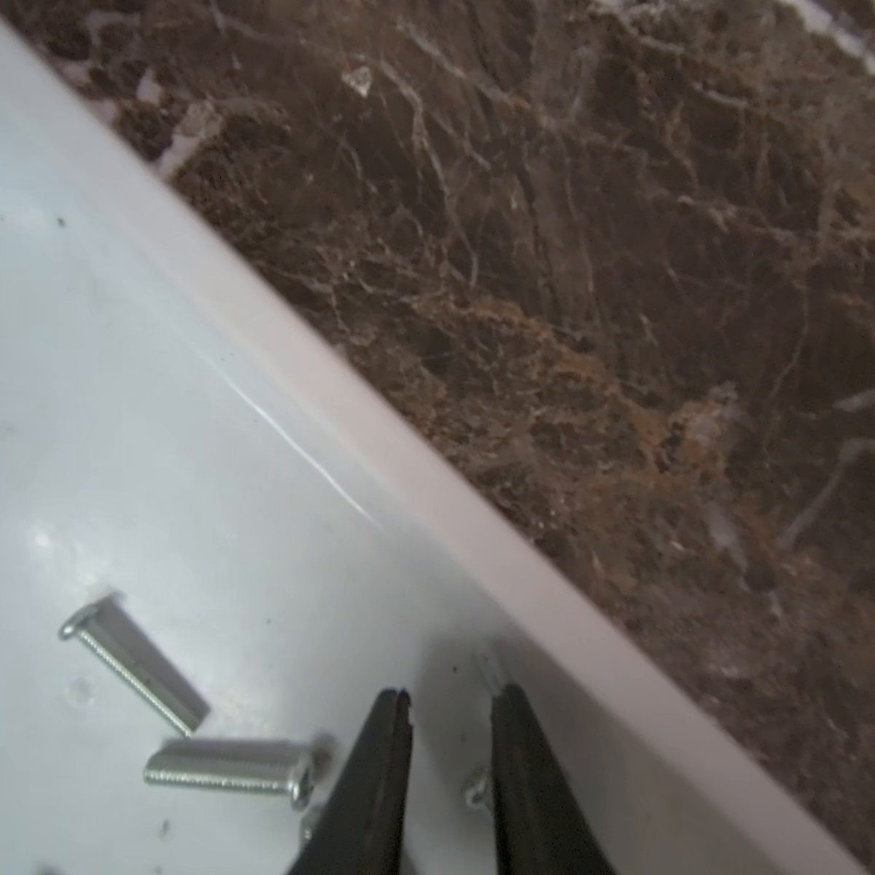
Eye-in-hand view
Horizontal alignment with the screw near (x=213, y=763) requires moving which way, left or right? I'd say left.
Figure out if the end effector must move up or down in its own image frame to point at the screw near (x=213, y=763). The gripper should go down.
